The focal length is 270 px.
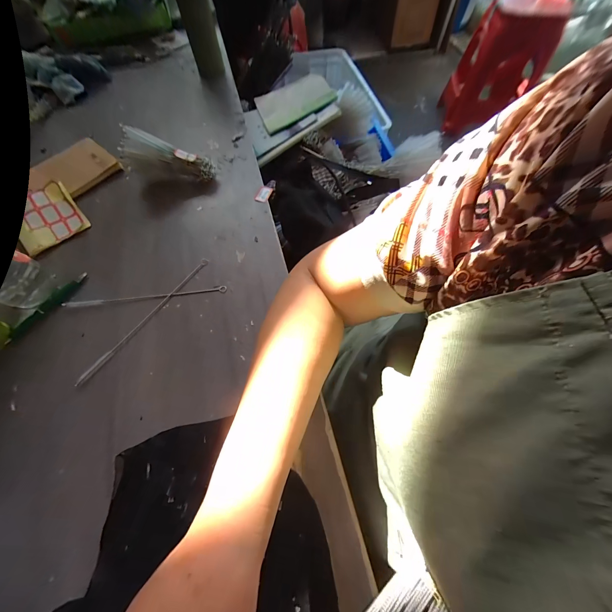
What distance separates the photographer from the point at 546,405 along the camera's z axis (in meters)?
0.121

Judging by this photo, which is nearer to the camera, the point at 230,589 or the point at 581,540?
the point at 581,540

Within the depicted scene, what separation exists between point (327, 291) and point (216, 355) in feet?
0.637

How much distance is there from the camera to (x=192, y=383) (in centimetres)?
34.6

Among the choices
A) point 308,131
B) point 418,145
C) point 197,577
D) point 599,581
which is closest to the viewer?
point 599,581

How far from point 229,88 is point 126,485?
2.568ft

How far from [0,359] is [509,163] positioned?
0.589 meters

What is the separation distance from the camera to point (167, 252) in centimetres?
43.4

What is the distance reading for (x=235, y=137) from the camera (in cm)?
54.5

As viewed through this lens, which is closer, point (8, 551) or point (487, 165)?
point (487, 165)

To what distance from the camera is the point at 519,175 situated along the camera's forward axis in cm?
13.7

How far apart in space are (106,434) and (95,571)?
0.421 feet

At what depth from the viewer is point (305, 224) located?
1.683ft

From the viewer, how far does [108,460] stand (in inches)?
12.39

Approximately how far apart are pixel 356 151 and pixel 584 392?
77.0 centimetres

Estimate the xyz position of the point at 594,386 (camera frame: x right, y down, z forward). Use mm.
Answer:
(119, 33, 110)

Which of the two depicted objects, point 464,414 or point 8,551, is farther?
point 8,551

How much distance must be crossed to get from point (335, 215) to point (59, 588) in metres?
0.632

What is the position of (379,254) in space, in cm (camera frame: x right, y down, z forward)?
(5.7, -4.0, 20.8)

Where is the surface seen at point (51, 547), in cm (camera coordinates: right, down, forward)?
(-27.0, 25.6, 28.4)

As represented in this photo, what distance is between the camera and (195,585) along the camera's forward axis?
0.141 metres

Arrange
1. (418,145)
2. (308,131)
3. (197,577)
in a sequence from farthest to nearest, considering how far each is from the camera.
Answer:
(308,131) > (418,145) > (197,577)

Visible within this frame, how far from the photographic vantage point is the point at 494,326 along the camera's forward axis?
5.58 inches
